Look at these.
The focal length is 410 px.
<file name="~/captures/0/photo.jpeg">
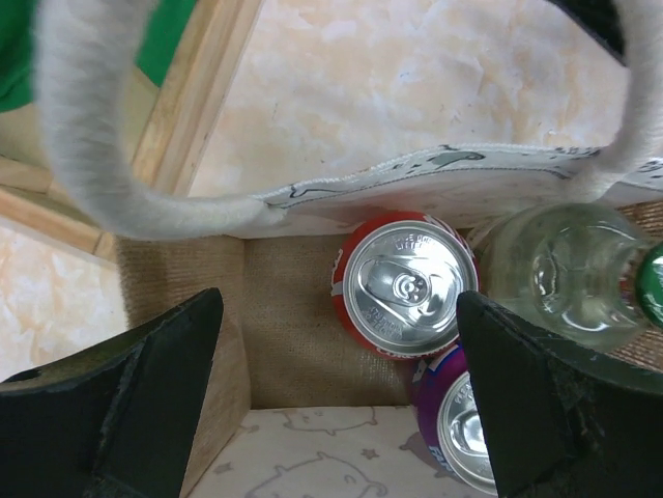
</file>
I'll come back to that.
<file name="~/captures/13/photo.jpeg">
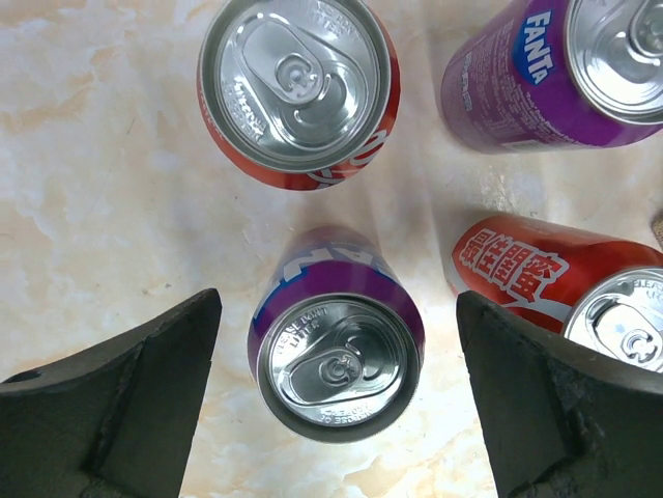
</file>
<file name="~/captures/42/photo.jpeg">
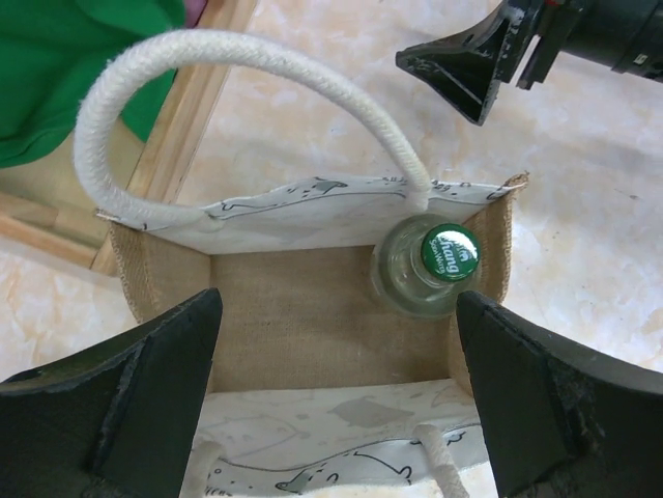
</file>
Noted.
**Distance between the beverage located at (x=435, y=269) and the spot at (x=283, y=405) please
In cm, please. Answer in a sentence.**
The vector from the beverage located at (x=435, y=269) to the spot at (x=283, y=405) has a length of 18.0 cm.

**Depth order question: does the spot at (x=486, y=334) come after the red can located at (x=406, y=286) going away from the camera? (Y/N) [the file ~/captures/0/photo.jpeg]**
N.

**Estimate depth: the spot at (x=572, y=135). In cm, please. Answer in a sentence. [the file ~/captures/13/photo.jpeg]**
The camera is separated from the spot at (x=572, y=135) by 13.3 cm.

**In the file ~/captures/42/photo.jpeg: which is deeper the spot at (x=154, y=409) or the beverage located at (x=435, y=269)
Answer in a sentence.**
Between the beverage located at (x=435, y=269) and the spot at (x=154, y=409), the one that lies farther from the camera is the beverage located at (x=435, y=269).

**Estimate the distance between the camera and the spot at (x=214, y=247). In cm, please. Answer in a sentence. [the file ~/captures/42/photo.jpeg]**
In camera coordinates, the spot at (x=214, y=247) has a depth of 31.4 cm.

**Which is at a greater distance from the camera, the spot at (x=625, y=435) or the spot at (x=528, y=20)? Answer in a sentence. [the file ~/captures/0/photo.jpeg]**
Measured from the camera, the farther of the spot at (x=625, y=435) and the spot at (x=528, y=20) is the spot at (x=528, y=20).

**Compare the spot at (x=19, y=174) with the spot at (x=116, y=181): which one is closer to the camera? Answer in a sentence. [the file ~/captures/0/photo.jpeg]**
Of the spot at (x=19, y=174) and the spot at (x=116, y=181), the camera is closer to the spot at (x=116, y=181).

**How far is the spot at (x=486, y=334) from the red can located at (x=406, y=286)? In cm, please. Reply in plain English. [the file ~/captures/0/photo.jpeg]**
Straight-line distance, the spot at (x=486, y=334) to the red can located at (x=406, y=286): 4.6 cm.

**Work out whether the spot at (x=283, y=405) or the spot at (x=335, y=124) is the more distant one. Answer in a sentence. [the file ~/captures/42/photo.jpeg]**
Out of the spot at (x=283, y=405) and the spot at (x=335, y=124), the one further from the camera is the spot at (x=335, y=124).

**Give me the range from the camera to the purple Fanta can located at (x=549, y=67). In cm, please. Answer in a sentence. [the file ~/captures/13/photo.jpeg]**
Measured from the camera, the purple Fanta can located at (x=549, y=67) is 12.3 cm away.

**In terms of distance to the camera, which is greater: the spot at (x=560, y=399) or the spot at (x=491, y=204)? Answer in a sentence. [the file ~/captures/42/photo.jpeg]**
For the spot at (x=560, y=399) versus the spot at (x=491, y=204), the deeper object is the spot at (x=491, y=204).

